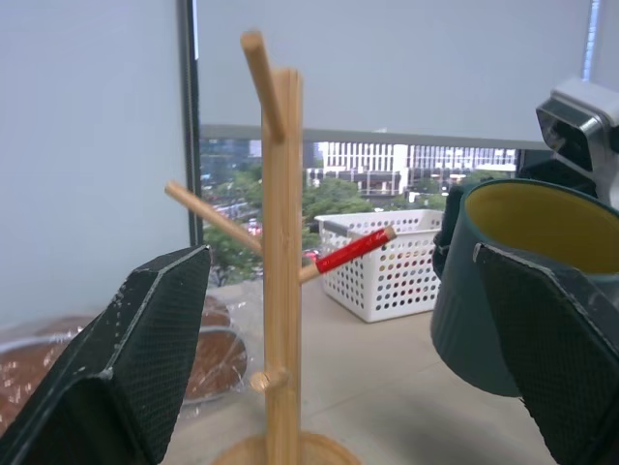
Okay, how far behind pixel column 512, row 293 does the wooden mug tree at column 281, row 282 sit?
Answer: 14.1cm
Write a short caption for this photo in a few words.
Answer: Robot gripper near a mug and wooden stand
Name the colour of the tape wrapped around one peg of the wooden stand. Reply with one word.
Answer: Red
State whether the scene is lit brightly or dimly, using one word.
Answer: Brightly
